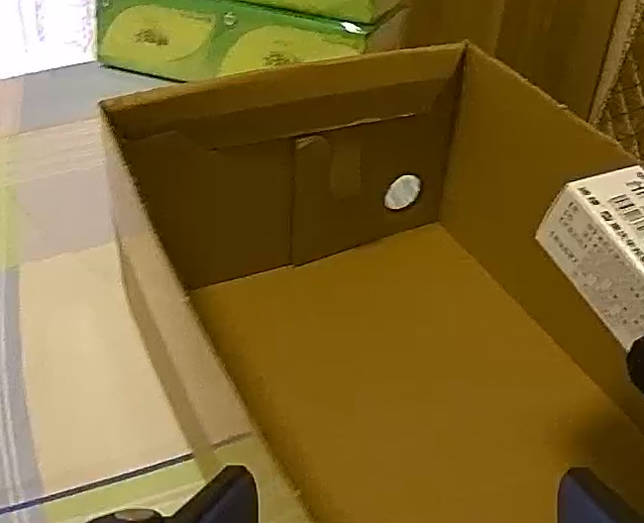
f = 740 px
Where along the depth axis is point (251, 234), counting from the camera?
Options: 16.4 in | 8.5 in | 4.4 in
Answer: 16.4 in
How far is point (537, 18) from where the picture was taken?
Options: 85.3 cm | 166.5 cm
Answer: 85.3 cm
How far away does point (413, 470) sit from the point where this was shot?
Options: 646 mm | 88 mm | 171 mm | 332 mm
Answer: 332 mm
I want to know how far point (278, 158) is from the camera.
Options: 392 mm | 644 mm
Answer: 392 mm
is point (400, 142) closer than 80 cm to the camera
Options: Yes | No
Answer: Yes
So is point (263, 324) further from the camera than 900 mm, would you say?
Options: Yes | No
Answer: No
